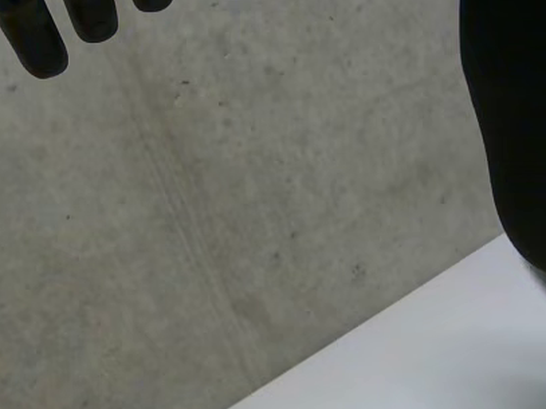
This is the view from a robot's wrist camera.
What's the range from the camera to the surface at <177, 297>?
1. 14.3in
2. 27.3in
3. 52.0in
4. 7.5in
2.
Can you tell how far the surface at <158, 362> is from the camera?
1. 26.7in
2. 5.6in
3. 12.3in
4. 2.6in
1.
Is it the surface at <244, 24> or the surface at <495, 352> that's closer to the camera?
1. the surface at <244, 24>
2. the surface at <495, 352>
2.
